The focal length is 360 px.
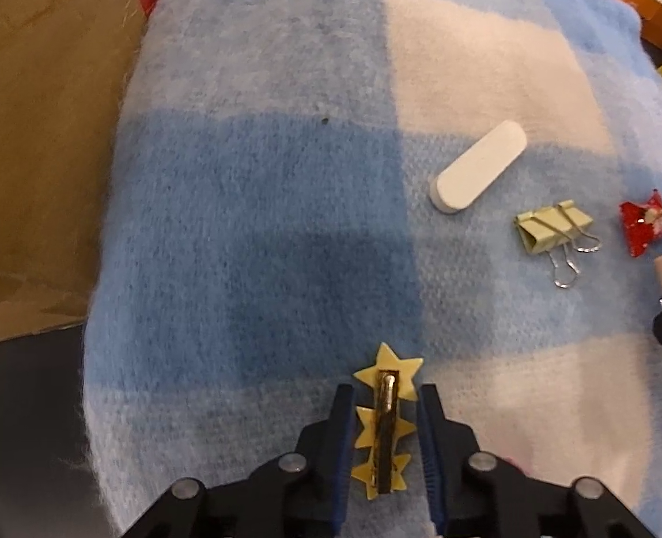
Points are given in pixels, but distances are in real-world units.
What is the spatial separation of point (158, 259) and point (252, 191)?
0.131 ft

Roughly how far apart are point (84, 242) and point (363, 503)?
13.8 cm

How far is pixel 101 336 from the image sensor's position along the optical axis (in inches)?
3.88

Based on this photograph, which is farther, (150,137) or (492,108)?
(492,108)

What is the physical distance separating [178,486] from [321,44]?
0.575 feet

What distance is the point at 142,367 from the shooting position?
10.1 cm

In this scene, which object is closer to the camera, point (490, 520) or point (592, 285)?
point (490, 520)

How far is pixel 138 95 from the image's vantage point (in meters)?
0.120

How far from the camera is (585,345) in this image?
12.7cm

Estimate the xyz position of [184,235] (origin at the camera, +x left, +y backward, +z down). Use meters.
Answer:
(0.049, -0.111, -0.012)

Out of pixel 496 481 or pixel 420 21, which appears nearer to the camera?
pixel 496 481

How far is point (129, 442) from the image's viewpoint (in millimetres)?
97

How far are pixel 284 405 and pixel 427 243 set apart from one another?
79mm

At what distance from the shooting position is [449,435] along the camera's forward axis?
0.083 metres

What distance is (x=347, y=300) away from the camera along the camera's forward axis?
12.4 cm

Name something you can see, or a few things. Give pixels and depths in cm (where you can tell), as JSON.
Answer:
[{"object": "yellow star hair clip", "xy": [386, 364], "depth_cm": 11.6}, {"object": "open cardboard box", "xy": [4, 153]}]

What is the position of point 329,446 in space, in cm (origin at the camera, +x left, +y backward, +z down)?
(0.1, -8.4, 4.6)

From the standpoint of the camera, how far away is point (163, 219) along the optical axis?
0.361 ft
